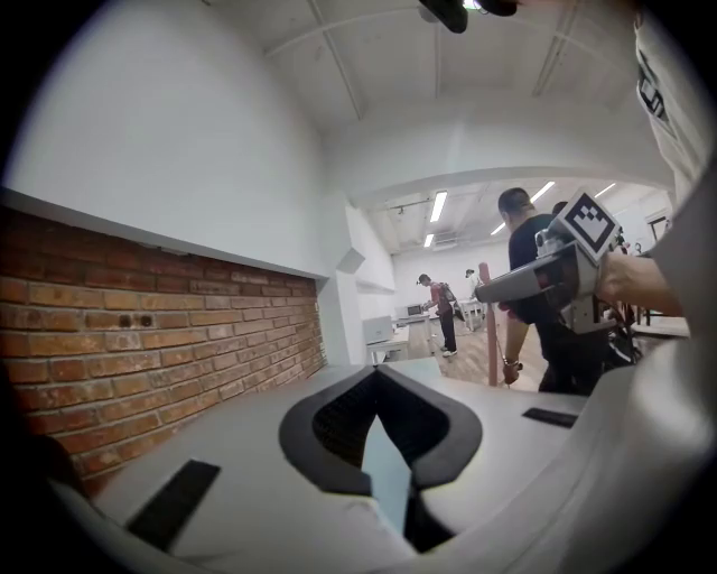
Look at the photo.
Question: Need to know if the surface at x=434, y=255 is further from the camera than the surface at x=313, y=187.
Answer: Yes

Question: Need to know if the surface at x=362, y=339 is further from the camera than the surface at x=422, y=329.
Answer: No

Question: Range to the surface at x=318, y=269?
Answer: 1.14 m

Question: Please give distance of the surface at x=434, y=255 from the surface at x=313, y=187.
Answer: 4.19 m

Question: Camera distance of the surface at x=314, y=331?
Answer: 1.16 m

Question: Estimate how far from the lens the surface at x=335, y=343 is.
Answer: 1.21 m

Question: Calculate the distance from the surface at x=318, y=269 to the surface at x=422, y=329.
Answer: 4.61 m

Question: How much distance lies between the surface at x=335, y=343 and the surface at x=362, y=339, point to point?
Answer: 0.35 m

